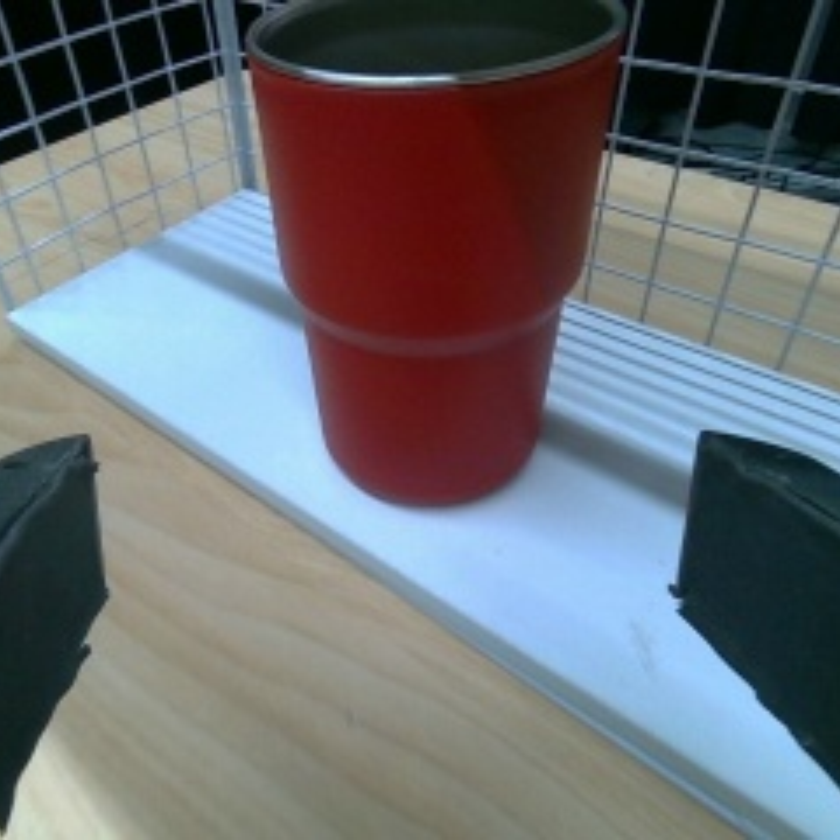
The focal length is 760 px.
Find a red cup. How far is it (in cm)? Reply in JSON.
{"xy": [425, 246], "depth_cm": 17.3}
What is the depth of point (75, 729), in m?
0.21
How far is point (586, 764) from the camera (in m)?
0.19
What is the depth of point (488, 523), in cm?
23.7
